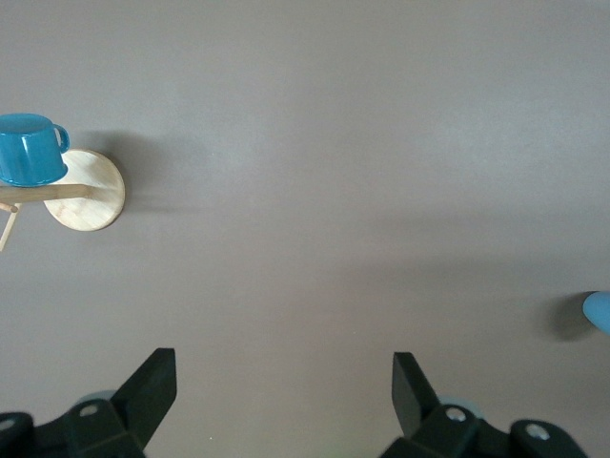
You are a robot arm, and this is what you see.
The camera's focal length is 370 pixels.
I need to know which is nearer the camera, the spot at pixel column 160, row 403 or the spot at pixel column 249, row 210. The nearer one is the spot at pixel column 160, row 403.
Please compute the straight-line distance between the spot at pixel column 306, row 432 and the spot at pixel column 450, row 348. Best guess: 29.7 cm.
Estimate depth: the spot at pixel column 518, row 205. 60.1 cm or so.
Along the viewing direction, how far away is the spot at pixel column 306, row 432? The depth is 66.1 cm.
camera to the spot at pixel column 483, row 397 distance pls Looks like 65.0 cm.
